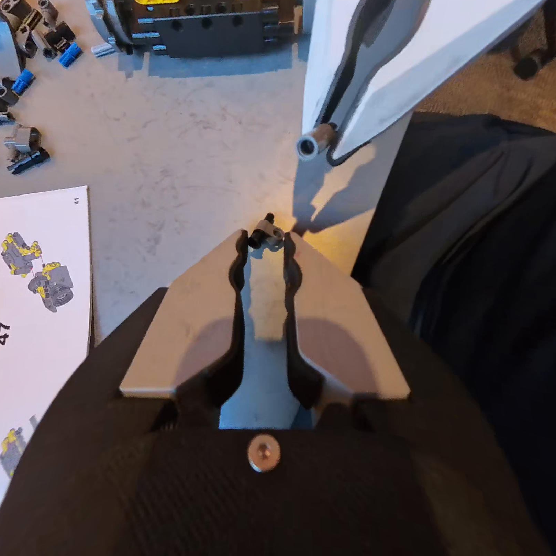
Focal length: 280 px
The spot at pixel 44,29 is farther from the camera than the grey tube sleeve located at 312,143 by 7.9 cm.
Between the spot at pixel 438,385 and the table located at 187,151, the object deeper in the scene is the table located at 187,151.
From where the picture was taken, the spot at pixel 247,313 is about 15.3 cm away.
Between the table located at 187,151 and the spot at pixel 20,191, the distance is 10.6 cm.
